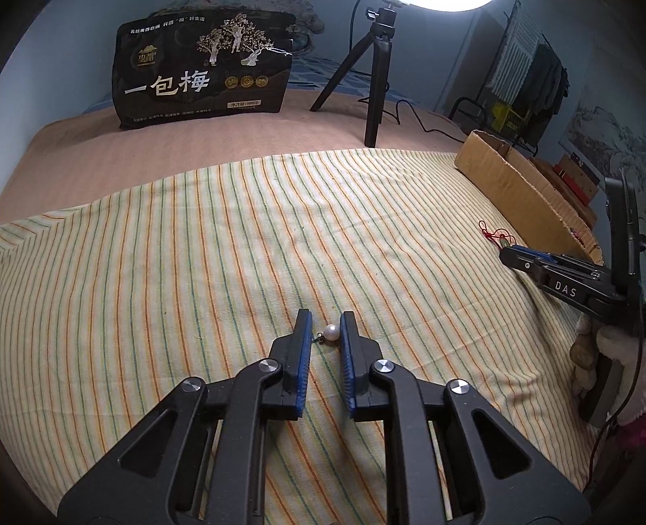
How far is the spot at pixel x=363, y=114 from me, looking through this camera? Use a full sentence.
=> The camera's distance to the spot at pixel x=363, y=114 comes out to 38.1 cm.
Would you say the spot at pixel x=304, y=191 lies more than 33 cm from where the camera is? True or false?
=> False
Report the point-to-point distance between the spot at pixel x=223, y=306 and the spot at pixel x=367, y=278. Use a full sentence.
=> Measured point to point, the spot at pixel x=223, y=306 and the spot at pixel x=367, y=278 are 8.4 cm apart.
